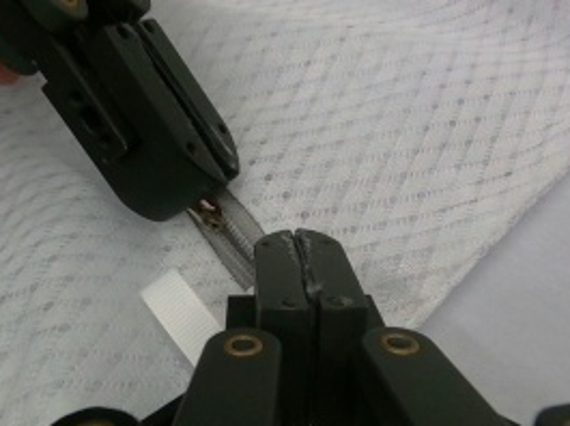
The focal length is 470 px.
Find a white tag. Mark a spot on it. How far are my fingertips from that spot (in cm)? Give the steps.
Where the fingertips would meet: pixel (302, 293), depth ≈ 11.2 cm
White tag: pixel (181, 315), depth ≈ 10.9 cm
Forward = object depth - fingertip depth = 10.9 - 11.2 = -0.3 cm
Right of the fingertips ≈ -2.8 cm
Down from the fingertips ≈ 0.5 cm
Straight-line distance = sqrt(forward^2 + right^2 + down^2) = sqrt((-0.3)^2 + (-2.8)^2 + 0.5^2) = 2.9 cm
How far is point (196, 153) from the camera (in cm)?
11.2
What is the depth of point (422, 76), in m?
0.140
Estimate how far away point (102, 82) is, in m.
0.105
